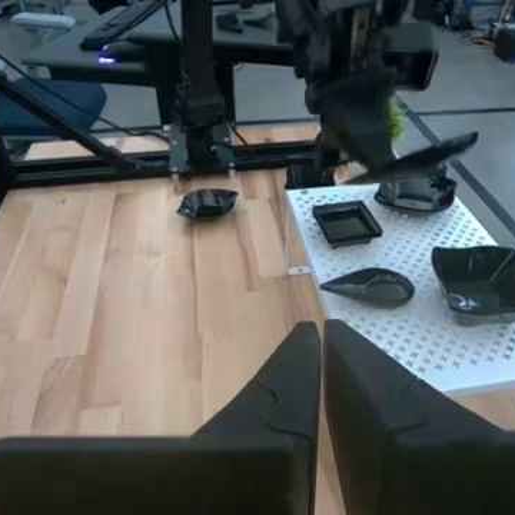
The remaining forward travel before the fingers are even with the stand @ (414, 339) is 27.1cm.
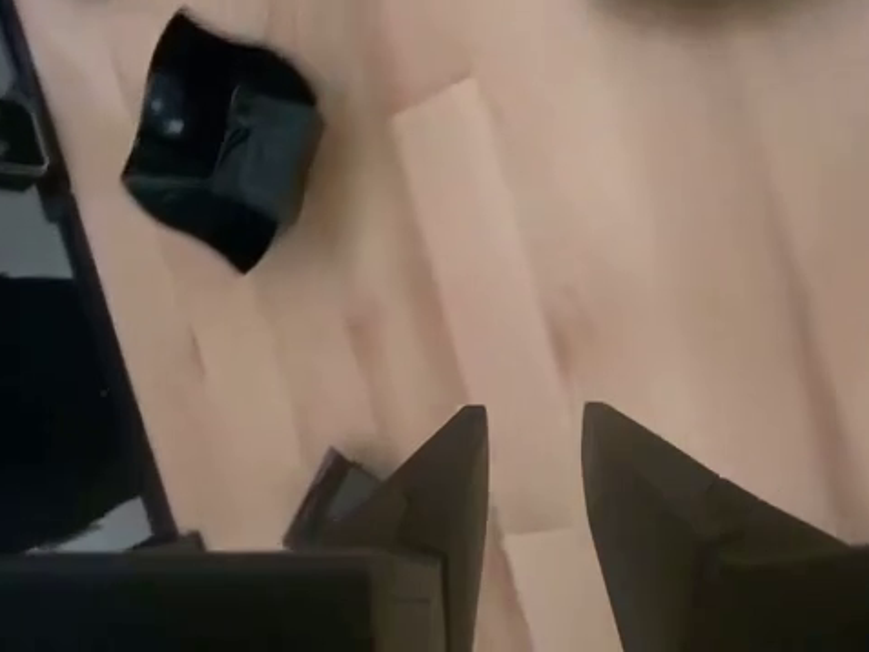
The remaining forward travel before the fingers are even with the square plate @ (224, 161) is 16.2cm.
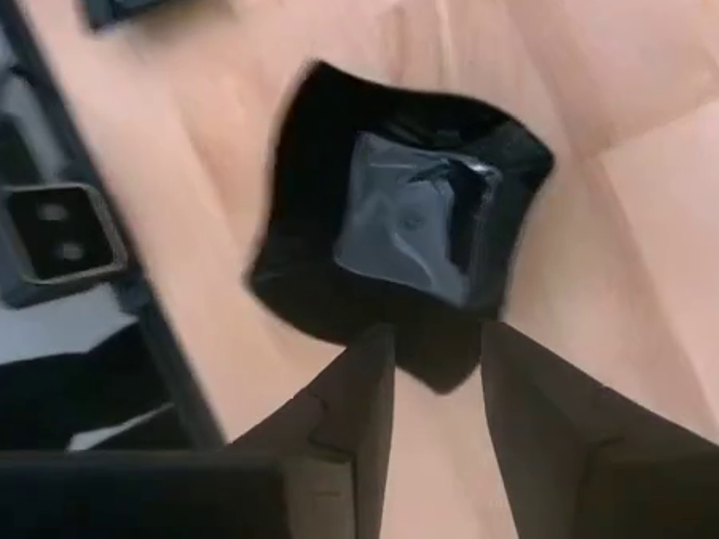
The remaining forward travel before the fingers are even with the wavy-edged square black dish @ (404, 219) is 5.6cm.
